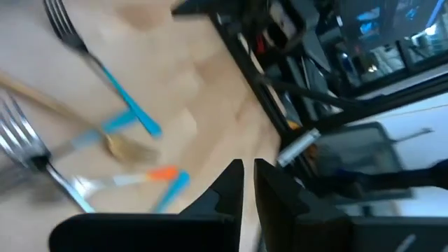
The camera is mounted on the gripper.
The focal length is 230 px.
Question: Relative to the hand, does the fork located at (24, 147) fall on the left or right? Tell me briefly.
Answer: My answer: left.

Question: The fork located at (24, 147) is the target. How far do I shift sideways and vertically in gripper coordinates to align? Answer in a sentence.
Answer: It's 187 mm left and 27 mm down.

